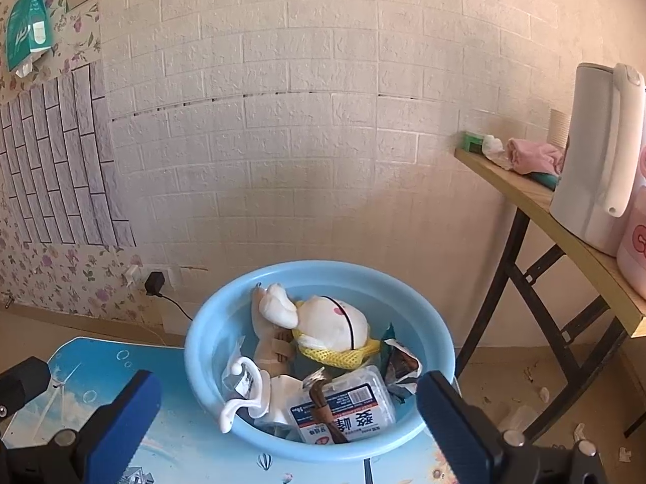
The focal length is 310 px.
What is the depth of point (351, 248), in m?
0.793
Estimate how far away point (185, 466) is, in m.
0.257
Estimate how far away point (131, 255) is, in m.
0.906
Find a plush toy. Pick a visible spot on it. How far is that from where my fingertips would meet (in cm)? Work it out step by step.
Where the fingertips would meet: pixel (291, 367), depth: about 12.9 cm
Plush toy: pixel (332, 332), depth: about 28.6 cm
Forward = object depth - fingertip depth = 28.6 - 12.9 = 15.7 cm
Right of the fingertips: about 4.0 cm
Down from the fingertips: about 1.1 cm
Total distance = sqrt(forward^2 + right^2 + down^2) = sqrt(15.7^2 + 4.0^2 + 1.1^2) = 16.2 cm
